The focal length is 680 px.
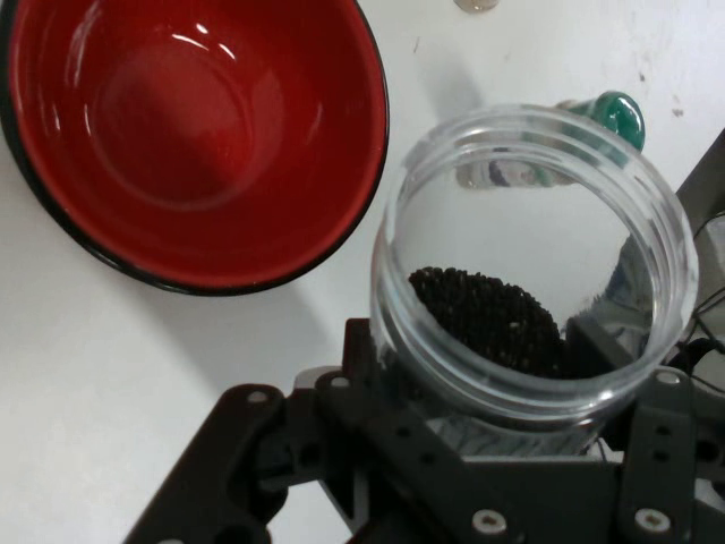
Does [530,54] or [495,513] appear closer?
[495,513]

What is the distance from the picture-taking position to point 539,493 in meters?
0.108

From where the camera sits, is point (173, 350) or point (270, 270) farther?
point (173, 350)

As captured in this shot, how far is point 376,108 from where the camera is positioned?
0.306 meters

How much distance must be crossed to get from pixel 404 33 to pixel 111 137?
17.7 cm

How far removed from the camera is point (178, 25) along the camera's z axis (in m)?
0.306

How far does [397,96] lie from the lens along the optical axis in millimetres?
385

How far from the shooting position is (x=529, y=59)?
44.1cm

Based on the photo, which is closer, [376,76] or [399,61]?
[376,76]

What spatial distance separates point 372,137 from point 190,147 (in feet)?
0.276

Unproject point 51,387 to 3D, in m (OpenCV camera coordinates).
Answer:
(-0.133, 0.049, 0.294)

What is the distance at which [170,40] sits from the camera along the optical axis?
30.8cm

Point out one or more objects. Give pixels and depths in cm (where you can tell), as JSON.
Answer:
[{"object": "green cap", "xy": [616, 115], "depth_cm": 32.6}, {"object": "dark grains", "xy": [487, 322]}, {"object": "bowl", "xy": [193, 126], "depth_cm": 31.7}]

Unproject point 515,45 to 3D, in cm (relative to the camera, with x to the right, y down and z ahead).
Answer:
(9.6, -14.2, 43.4)

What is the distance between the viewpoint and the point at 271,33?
1.031 ft

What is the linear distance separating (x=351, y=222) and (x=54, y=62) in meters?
0.130

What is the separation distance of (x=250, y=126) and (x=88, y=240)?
0.113m

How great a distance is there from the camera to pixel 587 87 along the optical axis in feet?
1.541
